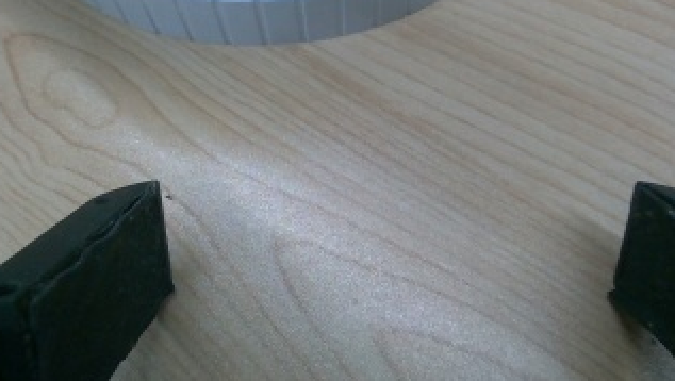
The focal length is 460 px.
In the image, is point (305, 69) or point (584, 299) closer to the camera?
point (584, 299)

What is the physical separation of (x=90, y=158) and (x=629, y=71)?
0.136 m

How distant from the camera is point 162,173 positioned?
4.26 inches

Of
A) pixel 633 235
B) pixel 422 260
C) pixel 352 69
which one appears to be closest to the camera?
pixel 633 235

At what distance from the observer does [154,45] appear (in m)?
0.124

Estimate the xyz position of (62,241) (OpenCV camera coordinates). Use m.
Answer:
(-0.037, 0.007, 0.063)

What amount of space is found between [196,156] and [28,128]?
0.044m

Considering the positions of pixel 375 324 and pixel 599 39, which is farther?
pixel 599 39

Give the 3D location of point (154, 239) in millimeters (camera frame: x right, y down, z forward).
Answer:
(-31, 8, 79)

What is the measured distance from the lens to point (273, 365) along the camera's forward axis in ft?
0.297

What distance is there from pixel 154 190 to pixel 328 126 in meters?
0.047

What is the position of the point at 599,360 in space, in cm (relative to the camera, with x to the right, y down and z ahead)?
(5.0, 3.3, 8.8)

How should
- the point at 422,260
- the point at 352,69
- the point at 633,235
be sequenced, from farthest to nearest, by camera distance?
the point at 352,69 > the point at 422,260 > the point at 633,235

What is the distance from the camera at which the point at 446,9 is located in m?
0.126

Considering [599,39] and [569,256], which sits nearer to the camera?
[569,256]

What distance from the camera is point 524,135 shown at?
0.109 metres

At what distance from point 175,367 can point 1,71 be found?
92mm

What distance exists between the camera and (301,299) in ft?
0.313

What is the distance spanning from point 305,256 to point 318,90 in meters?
0.043

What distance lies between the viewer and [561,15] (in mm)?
124

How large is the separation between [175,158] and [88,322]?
53 millimetres

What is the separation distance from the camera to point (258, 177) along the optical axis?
10.7 cm

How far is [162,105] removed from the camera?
116 mm
